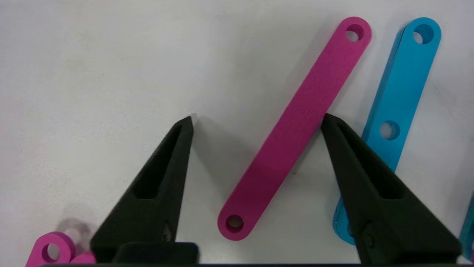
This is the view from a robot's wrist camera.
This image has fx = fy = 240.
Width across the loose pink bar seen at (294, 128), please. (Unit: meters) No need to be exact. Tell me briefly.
About 0.02 m.

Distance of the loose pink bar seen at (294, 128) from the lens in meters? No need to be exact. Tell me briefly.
0.12 m, roughly.

